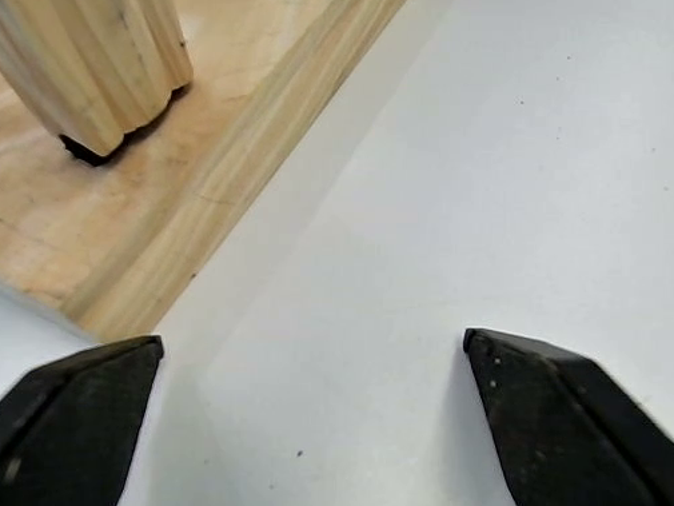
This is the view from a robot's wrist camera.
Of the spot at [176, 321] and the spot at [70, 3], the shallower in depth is the spot at [70, 3].
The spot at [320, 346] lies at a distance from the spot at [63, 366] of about 5.6 cm.
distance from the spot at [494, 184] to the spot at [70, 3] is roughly 11.5 cm
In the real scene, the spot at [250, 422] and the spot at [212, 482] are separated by 1.5 cm, point to point.
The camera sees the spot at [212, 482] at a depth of 8.5 cm.
